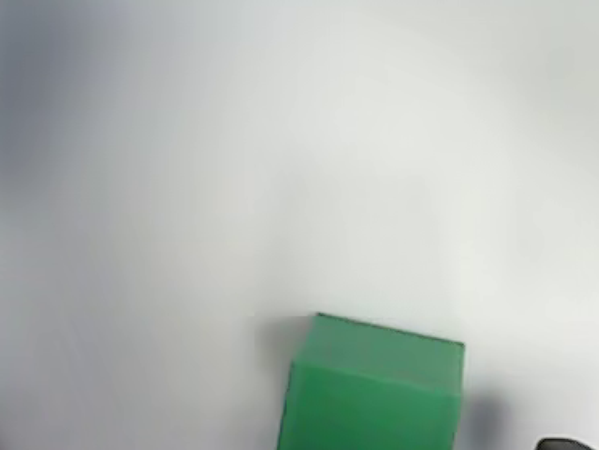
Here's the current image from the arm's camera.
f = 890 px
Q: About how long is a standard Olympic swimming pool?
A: An Olympic swimming pool is 50 metres long.
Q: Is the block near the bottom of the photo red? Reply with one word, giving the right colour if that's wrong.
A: Green
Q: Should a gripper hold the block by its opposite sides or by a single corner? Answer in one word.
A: Sides
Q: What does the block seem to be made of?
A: Possibly plastic or painted wood
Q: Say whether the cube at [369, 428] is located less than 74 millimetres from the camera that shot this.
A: no
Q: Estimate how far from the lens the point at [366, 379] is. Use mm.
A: about 99 millimetres
